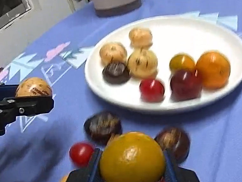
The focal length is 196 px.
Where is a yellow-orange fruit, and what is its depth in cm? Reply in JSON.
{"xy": [132, 162], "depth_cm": 10.1}
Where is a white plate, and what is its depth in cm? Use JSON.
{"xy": [230, 39], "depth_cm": 28.9}
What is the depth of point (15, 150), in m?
0.254
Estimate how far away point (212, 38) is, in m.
0.323
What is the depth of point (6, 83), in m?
0.411
